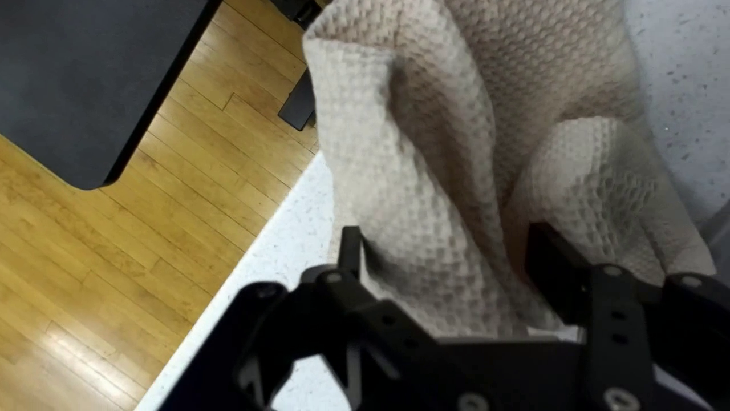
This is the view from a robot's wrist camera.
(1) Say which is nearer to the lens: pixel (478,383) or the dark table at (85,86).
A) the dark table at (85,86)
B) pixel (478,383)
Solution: B)
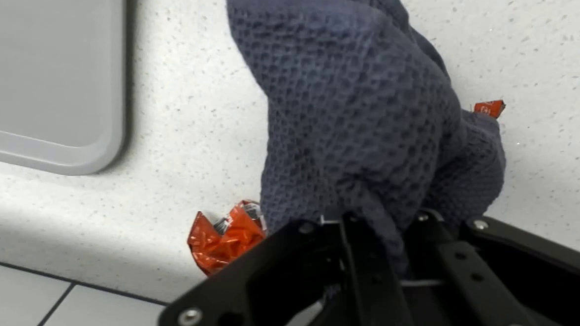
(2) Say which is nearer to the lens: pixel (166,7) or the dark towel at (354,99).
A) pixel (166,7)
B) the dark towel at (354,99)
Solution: B)
